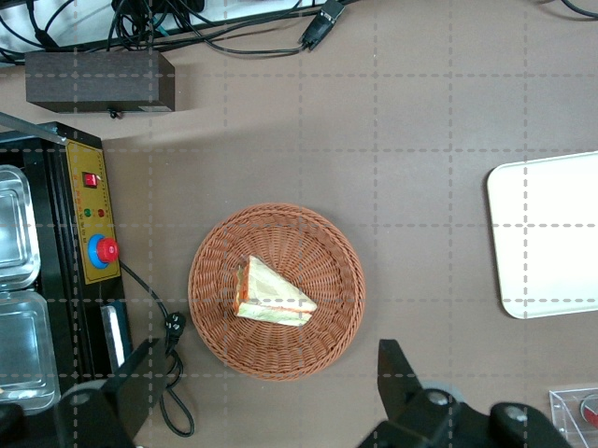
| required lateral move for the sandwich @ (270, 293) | Left |
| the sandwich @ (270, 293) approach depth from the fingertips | 14.8 inches |
